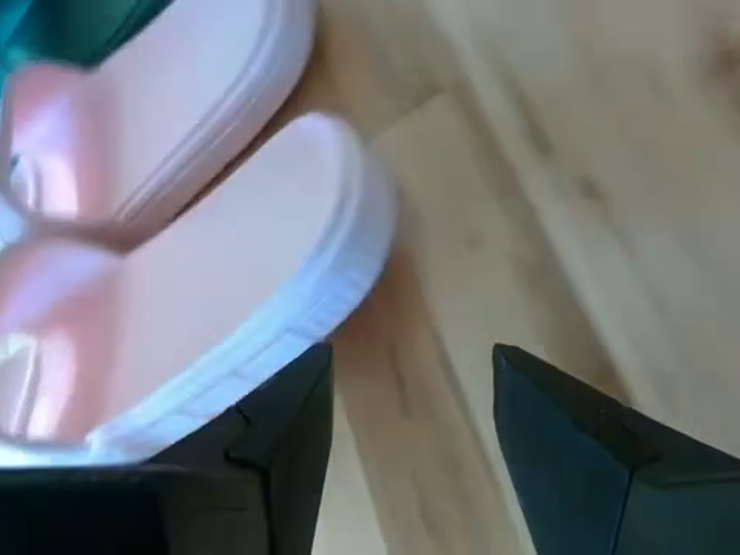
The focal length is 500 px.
What is the Euclidean distance from the gripper fingertips to the pink slide at (119, 136), in mm? My estimate: 206 millimetres.
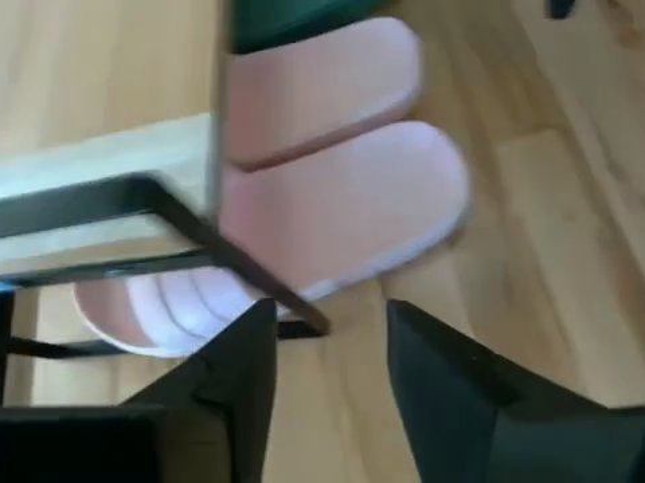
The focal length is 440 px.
What is the Euclidean distance from the gripper fingertips to the pink slide at (324, 87), in mm? My estimate: 221 millimetres.
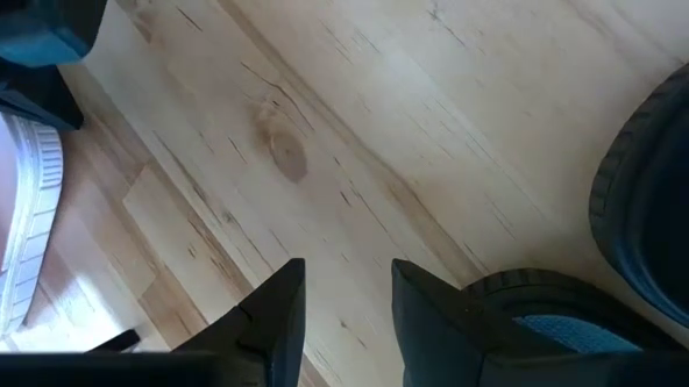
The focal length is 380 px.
What is the Euclidean distance from the gripper fingertips to the pink slide at (5, 163), in mm? My estimate: 268 millimetres.
